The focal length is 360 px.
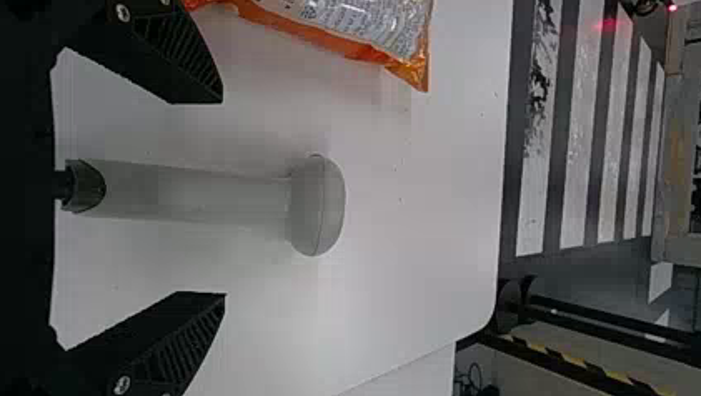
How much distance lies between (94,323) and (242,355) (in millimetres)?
101

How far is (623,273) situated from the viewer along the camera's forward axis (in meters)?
4.074

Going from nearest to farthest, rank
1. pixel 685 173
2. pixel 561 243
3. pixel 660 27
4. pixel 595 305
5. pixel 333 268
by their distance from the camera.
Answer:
pixel 333 268 < pixel 561 243 < pixel 595 305 < pixel 660 27 < pixel 685 173

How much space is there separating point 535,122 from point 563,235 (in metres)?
1.007

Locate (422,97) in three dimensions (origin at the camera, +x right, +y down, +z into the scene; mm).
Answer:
(76, -107, 382)

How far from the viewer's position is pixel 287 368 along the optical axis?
29.6 centimetres

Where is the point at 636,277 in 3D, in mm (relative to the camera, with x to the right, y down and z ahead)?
(3660, 1013, 4519)

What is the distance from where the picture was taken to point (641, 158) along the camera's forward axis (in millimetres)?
4264

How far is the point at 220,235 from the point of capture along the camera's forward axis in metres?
0.252

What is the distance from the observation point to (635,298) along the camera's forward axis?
4.558m

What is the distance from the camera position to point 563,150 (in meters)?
2.624

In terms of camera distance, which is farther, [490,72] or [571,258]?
[571,258]

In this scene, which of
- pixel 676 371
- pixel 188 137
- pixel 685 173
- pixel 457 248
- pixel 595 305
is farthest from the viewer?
pixel 685 173

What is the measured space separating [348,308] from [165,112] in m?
0.221

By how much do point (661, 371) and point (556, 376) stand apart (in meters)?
0.471

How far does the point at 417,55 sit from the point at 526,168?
7.265 feet

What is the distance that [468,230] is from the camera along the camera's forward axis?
456 millimetres

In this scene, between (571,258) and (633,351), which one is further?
(571,258)

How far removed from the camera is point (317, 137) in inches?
11.80

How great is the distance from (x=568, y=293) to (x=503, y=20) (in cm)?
306.7

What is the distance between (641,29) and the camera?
3878mm

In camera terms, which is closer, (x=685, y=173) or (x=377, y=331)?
(x=377, y=331)

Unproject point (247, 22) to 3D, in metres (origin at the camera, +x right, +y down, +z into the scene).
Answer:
(-0.072, -0.124, 0.254)
